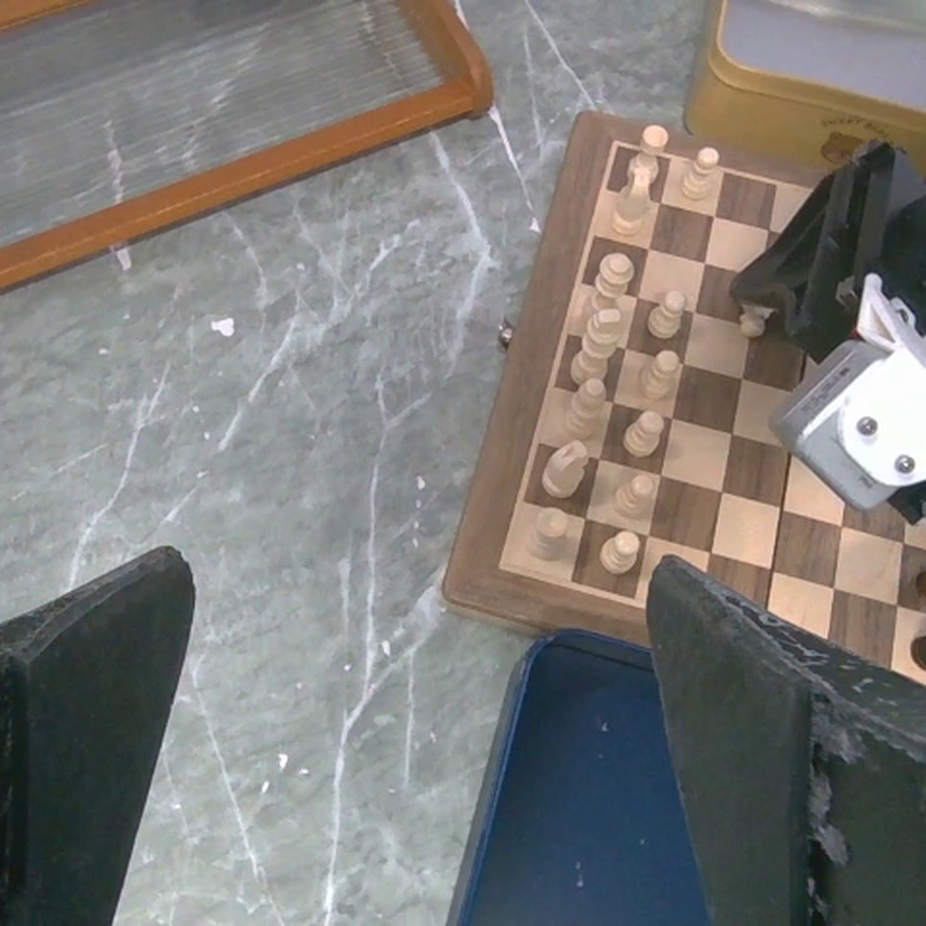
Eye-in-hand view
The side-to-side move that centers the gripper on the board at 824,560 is 17.8 centimeters to the right.
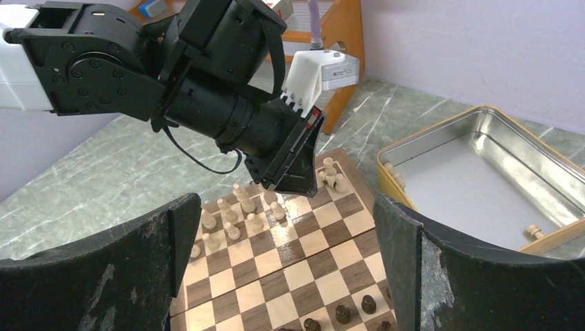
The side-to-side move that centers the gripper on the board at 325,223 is 4.1 centimeters to the right.
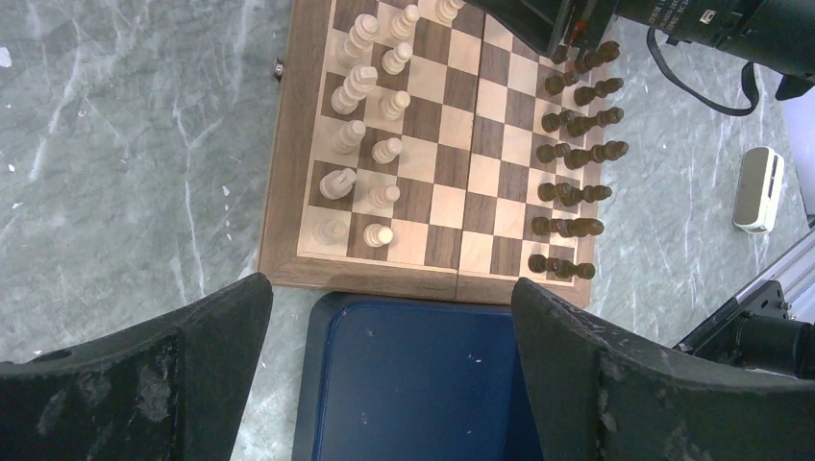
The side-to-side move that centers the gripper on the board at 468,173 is 5.3 centimeters to the right.
